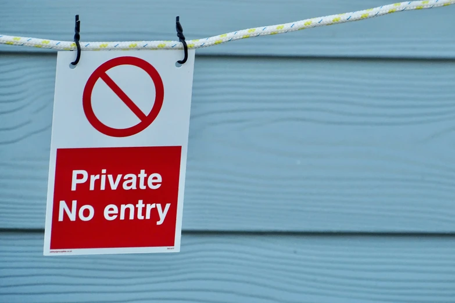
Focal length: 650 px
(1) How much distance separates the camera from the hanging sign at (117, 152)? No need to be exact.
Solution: 0.71 metres
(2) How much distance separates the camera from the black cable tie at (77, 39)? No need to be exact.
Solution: 0.68 metres
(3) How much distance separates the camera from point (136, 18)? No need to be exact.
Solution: 0.74 metres
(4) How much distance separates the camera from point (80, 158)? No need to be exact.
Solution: 0.71 metres
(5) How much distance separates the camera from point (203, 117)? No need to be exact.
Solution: 0.75 metres
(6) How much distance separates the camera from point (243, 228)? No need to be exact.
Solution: 0.76 metres
